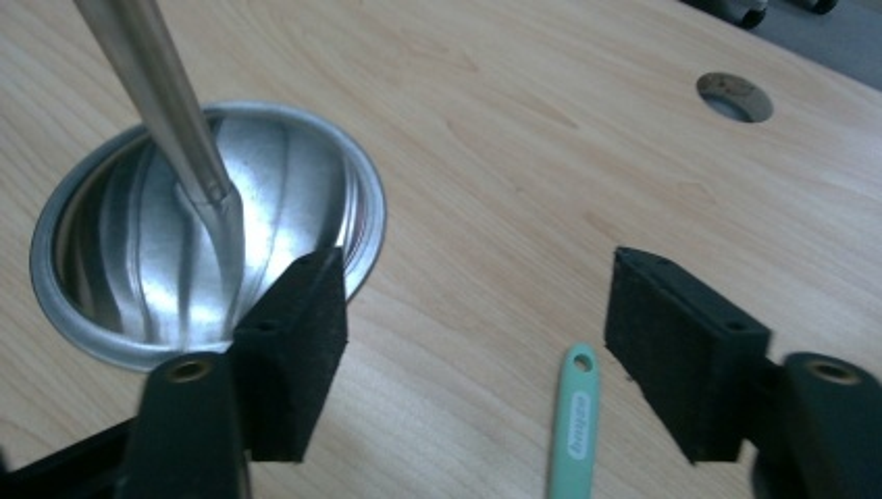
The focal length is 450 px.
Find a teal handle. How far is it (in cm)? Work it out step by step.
Pixel: (579, 373)
Edges: (555, 420), (594, 423)
Apparent size = √((594 - 555)² + (423 - 420)²) = 39 px
Actual size ≈ 1.5 cm
Depth = focal length × actual size / apparent size = 450 × 1.5 / 39 = 17.3 cm
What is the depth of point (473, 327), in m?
0.187
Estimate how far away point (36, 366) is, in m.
0.162
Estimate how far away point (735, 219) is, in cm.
23.3
